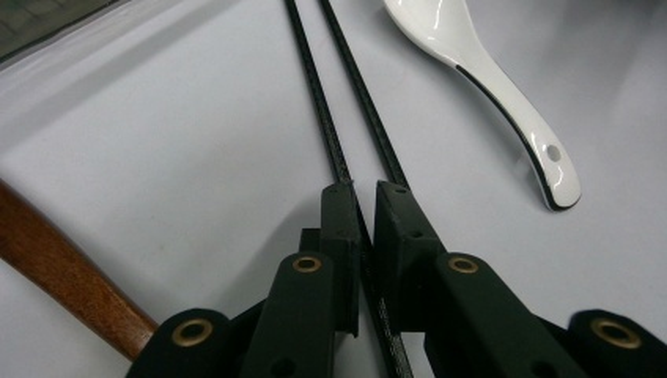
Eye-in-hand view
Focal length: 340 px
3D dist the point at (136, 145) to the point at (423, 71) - 120mm
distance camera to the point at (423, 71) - 152mm
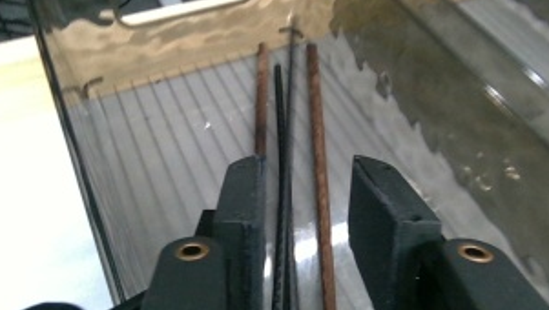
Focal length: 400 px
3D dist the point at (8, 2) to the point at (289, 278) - 1487mm
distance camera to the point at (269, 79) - 253mm
